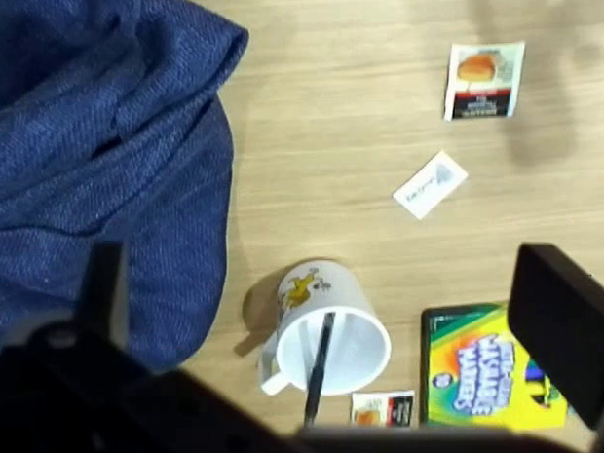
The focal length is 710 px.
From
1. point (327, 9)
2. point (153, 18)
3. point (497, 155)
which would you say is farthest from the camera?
point (497, 155)

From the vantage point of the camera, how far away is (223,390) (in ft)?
2.45

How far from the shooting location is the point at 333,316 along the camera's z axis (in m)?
0.63

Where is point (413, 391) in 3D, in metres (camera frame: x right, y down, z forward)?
(0.112, 0.170, 0.781)

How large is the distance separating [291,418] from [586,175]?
375 mm

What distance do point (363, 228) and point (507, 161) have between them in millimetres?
133

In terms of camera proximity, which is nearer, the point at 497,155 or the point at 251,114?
the point at 251,114

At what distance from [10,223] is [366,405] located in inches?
16.68

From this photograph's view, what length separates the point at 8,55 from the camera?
0.46 m

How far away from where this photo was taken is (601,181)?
0.67 metres

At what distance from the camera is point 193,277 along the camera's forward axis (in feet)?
2.01

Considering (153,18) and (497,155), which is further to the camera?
(497,155)

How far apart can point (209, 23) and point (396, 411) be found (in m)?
0.48

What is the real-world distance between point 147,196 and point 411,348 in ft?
1.11

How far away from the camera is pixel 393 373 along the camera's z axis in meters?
0.77

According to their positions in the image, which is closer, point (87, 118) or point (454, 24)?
point (87, 118)

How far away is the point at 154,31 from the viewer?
1.531 feet

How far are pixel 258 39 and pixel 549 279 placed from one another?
43.8cm

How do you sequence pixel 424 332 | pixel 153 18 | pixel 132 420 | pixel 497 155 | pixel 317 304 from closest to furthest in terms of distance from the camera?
1. pixel 132 420
2. pixel 153 18
3. pixel 317 304
4. pixel 497 155
5. pixel 424 332

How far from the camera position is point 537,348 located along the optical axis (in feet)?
0.53

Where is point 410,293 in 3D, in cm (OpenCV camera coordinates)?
(10.0, 6.3, 71.3)

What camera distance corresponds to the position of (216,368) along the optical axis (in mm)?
730

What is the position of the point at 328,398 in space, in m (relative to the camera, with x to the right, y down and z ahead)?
(0.025, 0.180, 0.772)
